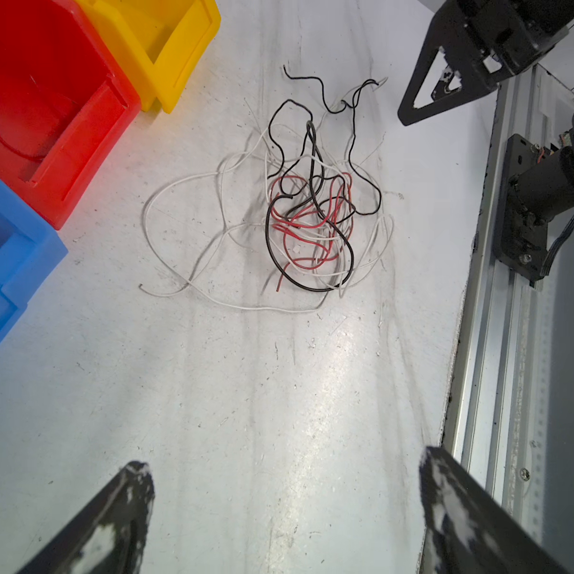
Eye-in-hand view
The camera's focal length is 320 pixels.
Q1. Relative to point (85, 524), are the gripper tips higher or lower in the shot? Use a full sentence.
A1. In the shot, the gripper tips appear higher than point (85, 524).

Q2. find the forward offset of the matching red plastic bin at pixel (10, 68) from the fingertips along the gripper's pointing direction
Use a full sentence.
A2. Along where the gripper points, the separation between its tips and the matching red plastic bin at pixel (10, 68) is 235 mm.

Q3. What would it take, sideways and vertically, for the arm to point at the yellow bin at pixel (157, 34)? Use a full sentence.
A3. You point straight at the yellow bin at pixel (157, 34) after moving 103 mm to the left and 150 mm up.

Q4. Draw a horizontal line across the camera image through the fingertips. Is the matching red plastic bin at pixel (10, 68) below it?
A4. No.

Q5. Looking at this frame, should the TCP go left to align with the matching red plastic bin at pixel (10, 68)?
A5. yes

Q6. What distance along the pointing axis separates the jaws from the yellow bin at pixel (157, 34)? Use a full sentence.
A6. Counting only the direction the gripper points, the yellow bin at pixel (157, 34) is ahead of the jaw tips by 307 mm.

